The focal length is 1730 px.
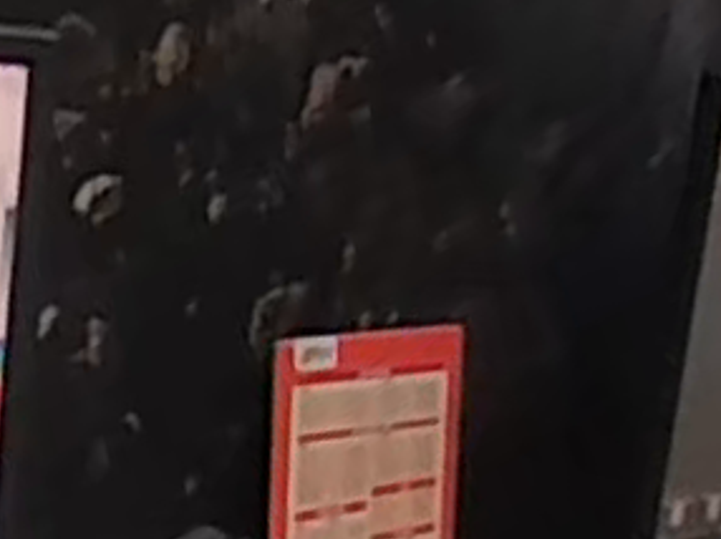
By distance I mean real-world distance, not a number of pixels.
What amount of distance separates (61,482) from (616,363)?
14.38 inches

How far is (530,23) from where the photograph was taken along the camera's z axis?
988mm

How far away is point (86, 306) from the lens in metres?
0.790

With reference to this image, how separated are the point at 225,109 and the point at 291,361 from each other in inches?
5.67

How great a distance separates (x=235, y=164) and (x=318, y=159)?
60 millimetres

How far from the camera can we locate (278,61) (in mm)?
844

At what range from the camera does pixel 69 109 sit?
761mm

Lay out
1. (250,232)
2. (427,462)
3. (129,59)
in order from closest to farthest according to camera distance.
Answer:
(129,59), (250,232), (427,462)

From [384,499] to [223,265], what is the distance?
7.31 inches

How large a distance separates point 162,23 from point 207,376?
0.179 m

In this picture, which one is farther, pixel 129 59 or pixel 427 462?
pixel 427 462

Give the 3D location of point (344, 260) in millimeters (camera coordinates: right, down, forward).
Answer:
(-9, -5, 919)

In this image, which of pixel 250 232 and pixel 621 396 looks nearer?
pixel 250 232

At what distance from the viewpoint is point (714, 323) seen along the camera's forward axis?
1.050 m

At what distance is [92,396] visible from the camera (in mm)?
813

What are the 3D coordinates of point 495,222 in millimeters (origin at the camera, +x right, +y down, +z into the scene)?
(78, -27, 1019)

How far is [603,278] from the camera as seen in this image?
1032 millimetres

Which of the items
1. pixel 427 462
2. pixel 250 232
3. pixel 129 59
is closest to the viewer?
pixel 129 59

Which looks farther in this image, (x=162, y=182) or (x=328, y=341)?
(x=328, y=341)

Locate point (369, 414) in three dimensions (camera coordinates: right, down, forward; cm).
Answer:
(0.5, 7.9, 94.3)

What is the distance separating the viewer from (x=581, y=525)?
1043 mm

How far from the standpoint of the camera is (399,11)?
0.908 metres

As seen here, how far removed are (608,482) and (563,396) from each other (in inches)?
2.28
